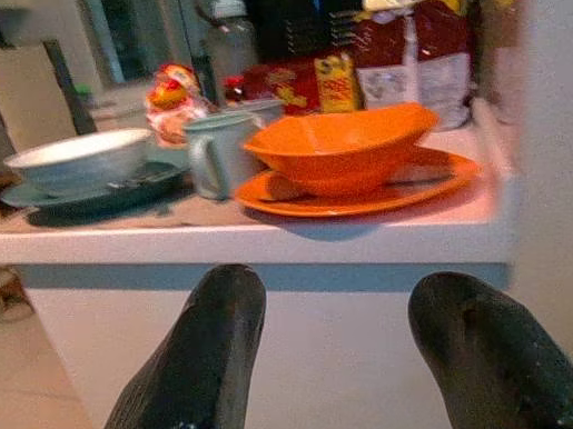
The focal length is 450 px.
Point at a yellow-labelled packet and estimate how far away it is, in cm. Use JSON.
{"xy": [334, 83], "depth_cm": 65.0}
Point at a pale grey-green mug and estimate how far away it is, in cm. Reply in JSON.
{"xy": [218, 155], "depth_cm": 45.4}
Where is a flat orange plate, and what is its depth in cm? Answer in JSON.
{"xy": [356, 193], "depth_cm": 40.1}
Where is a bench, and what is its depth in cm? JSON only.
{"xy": [285, 243], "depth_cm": 37.8}
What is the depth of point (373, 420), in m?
0.461
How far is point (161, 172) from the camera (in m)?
0.554
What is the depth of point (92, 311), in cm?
51.3
